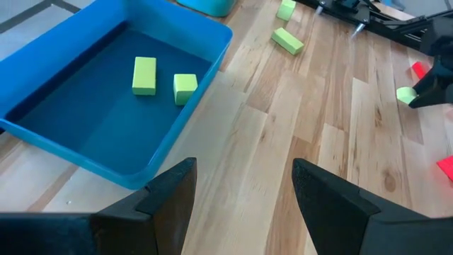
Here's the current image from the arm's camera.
(1) How much approach distance remains between the fingertips and the blue tray near 73,110?
Solution: roughly 17.9 cm
(2) Quick one: lateral offset from the jaws to the blue tray near 73,110?
Solution: left by 20.5 cm
